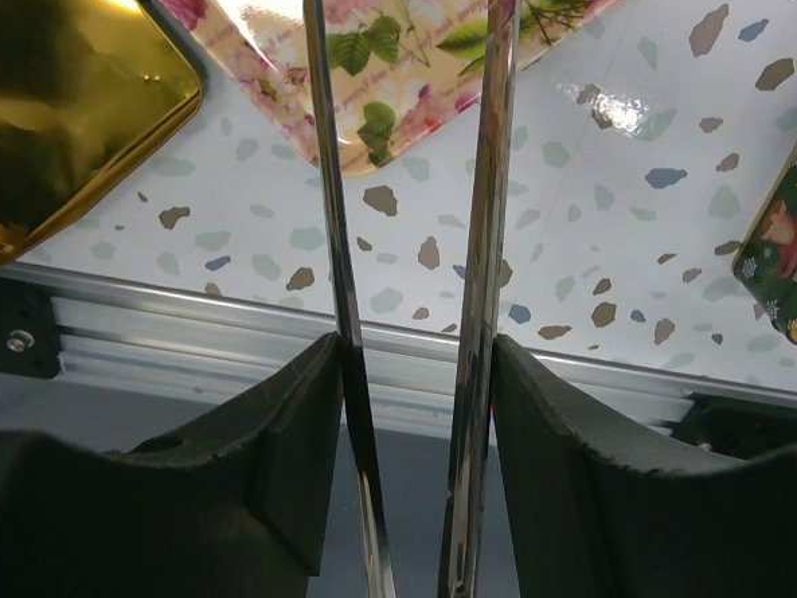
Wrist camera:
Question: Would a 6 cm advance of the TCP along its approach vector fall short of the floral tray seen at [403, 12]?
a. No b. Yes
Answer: b. Yes

